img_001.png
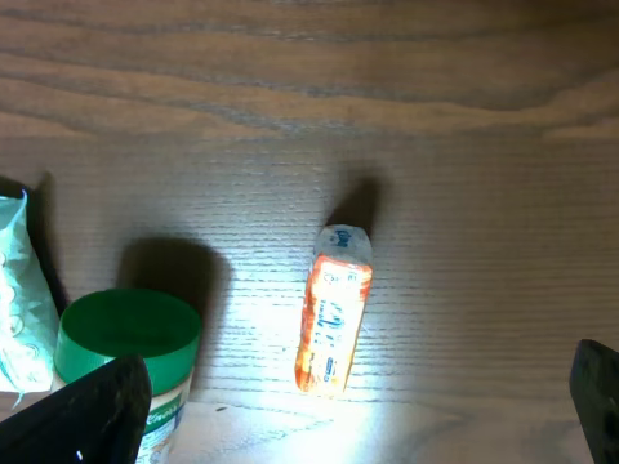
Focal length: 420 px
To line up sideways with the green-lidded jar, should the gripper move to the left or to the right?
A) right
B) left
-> B
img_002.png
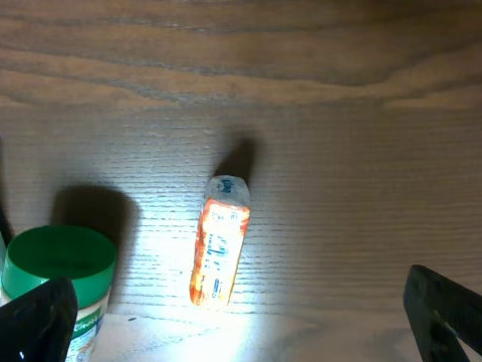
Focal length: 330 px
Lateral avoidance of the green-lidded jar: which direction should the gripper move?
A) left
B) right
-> B
